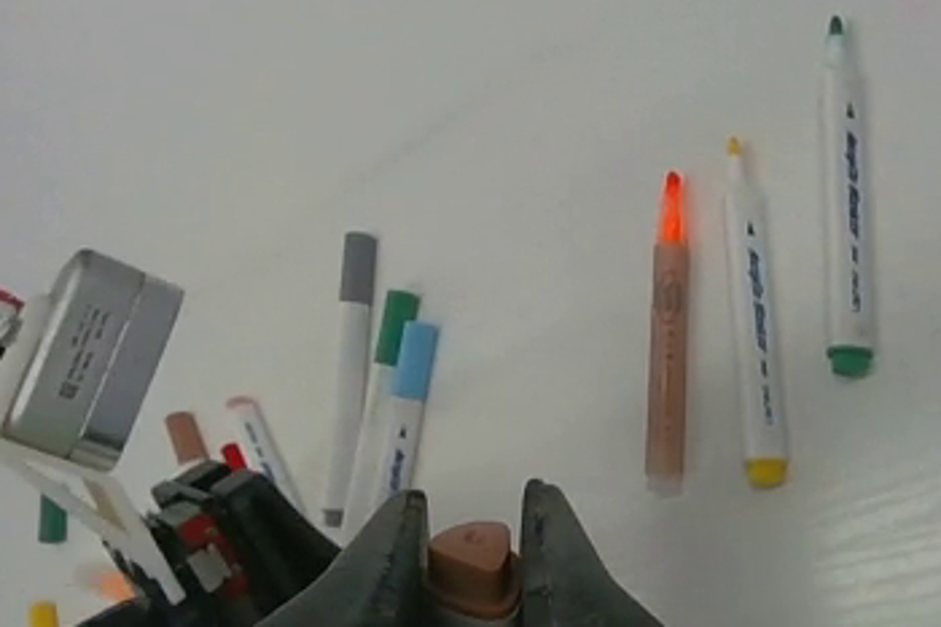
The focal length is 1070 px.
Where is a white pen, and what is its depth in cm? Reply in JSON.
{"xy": [746, 219], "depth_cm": 33.5}
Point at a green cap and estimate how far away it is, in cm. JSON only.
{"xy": [399, 302], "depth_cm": 42.4}
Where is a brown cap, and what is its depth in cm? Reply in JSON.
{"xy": [471, 563], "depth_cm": 12.5}
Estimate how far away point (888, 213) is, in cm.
31.1
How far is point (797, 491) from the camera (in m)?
0.314
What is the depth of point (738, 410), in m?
0.330
